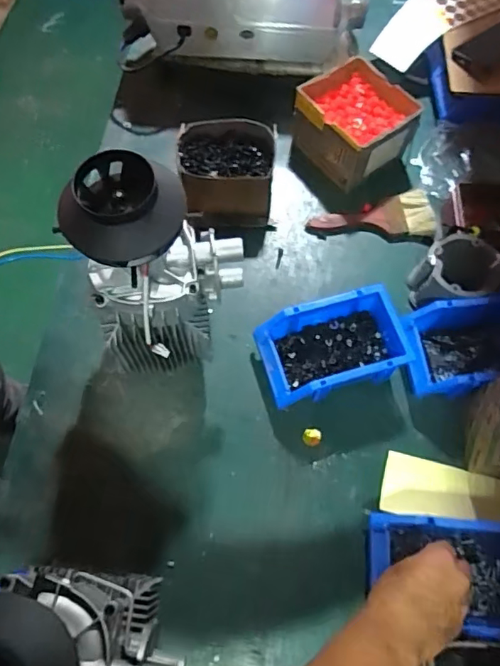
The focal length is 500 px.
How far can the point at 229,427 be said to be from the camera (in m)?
0.664

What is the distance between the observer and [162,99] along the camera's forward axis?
2.856 feet

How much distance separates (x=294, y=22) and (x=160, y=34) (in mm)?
218

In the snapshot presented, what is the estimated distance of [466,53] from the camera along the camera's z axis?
0.822 meters

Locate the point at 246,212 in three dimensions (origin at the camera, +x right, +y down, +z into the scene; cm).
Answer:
(-0.5, -18.8, 77.2)

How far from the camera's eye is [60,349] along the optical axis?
0.691 metres

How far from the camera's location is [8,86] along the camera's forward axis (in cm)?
185.1

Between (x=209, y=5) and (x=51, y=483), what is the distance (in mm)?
722

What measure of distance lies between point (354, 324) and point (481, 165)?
0.385 m

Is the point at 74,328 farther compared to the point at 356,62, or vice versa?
the point at 356,62

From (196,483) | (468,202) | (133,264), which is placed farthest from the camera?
(468,202)

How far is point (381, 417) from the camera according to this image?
26.25 inches

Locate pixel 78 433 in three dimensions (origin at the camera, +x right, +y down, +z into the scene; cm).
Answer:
(-22.7, 13.3, 65.5)

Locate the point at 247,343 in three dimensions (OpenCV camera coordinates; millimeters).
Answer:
(-4, 15, 710)

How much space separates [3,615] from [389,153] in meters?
0.735

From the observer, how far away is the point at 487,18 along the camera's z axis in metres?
0.838

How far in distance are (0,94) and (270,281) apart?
1.657 meters

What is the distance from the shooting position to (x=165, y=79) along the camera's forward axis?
859 millimetres

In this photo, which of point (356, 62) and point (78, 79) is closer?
point (356, 62)

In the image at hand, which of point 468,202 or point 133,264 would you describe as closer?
point 133,264

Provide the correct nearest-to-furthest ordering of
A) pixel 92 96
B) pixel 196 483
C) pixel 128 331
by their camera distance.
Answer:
pixel 128 331 < pixel 196 483 < pixel 92 96

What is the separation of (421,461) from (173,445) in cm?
32.4

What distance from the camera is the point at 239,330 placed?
2.356 feet
